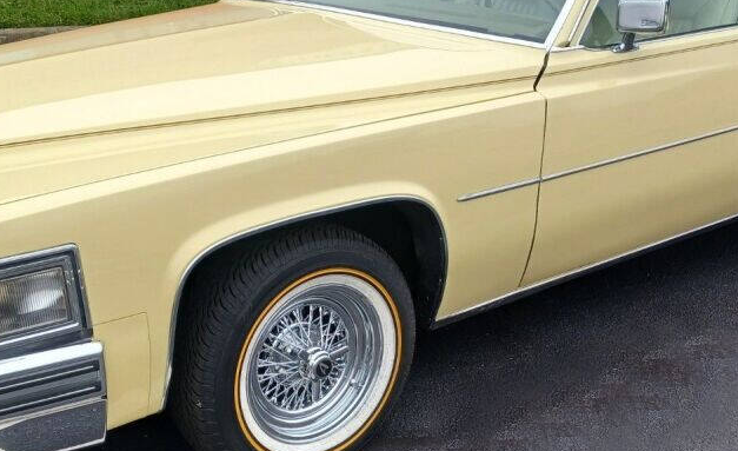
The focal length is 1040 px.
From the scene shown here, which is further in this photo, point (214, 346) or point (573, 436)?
point (573, 436)

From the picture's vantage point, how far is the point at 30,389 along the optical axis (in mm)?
2394

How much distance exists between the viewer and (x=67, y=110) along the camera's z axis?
8.77ft

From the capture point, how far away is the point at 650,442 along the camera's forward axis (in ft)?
10.6

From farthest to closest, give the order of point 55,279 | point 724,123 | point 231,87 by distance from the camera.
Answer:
point 724,123 > point 231,87 > point 55,279

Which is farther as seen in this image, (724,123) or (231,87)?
(724,123)

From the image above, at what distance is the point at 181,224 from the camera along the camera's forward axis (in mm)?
2529

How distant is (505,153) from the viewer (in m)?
3.07

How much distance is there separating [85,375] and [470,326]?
1950 mm

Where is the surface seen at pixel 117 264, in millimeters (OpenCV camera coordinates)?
(-580, 90, 2446)

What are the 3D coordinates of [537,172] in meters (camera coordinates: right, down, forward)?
(0.52, -0.16, 3.17)

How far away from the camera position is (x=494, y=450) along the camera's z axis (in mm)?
3202

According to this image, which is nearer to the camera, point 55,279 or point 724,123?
point 55,279

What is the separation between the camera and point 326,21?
3.61m

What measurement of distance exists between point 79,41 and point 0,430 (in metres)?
1.52

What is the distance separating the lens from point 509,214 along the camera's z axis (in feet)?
10.3

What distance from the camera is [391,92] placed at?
293 cm

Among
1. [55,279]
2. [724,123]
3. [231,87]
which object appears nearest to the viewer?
[55,279]

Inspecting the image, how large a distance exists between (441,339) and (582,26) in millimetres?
1342

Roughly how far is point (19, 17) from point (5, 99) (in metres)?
7.80

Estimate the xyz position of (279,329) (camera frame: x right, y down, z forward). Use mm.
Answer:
(-247, 288, 2924)

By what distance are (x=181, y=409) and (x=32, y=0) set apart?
8629 mm

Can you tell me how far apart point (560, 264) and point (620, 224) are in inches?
10.5
